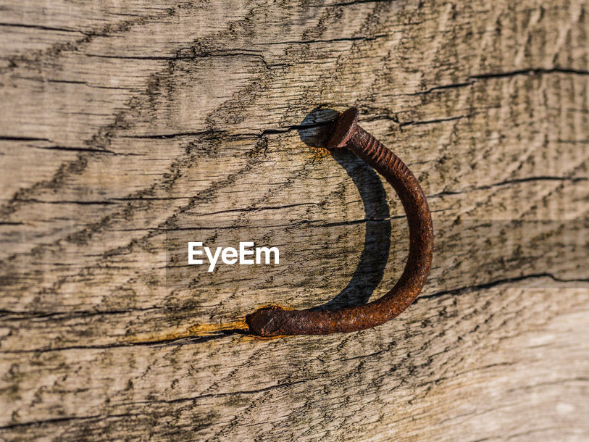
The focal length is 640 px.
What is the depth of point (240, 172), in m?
0.149
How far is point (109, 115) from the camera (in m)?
0.140
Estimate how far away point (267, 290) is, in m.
0.151
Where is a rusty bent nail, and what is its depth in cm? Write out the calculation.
Location: (415, 251)
Opposite edges: (327, 334), (400, 159)
Span in pixels = sqrt((400 - 327)**2 + (334 - 159)**2) = 190 px
Physical span ~ 4.4 cm
Depth = focal length * physical span / span in pixels = 640 * 4.4 / 190 = 14.8 cm
